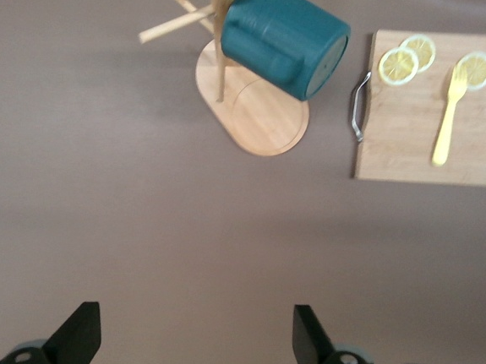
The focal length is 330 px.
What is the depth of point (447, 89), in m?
0.53
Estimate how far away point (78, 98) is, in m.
0.56
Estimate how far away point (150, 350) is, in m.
0.64
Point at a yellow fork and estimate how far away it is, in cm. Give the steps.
Location: (458, 82)
Endpoints: (439, 166), (462, 67)
Span in the image = sqrt((462 - 439)^2 + (166 - 67)^2) = 102 px
Physical span: about 16.0 cm
Depth = focal length * physical span / span in the image = 330 * 16.0 / 102 = 51.8 cm
